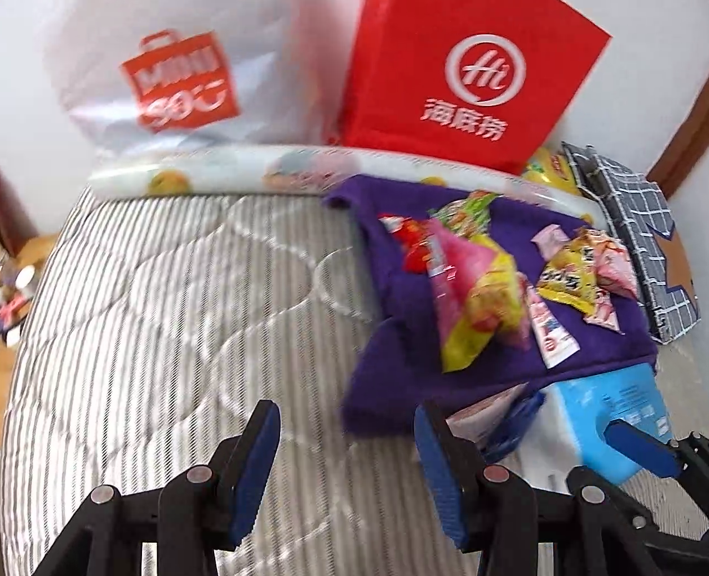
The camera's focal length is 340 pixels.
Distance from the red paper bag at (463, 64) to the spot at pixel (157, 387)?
roughly 37.4 centimeters
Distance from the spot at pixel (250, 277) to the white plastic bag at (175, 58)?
roughly 19.4 centimeters
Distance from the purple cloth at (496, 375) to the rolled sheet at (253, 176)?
roughly 25.9 centimeters
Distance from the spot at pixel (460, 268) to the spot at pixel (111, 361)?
roughly 24.9 centimeters
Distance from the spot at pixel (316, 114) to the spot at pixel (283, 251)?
roughly 15.3 centimeters
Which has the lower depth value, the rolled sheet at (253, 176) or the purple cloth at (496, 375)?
It's the purple cloth.
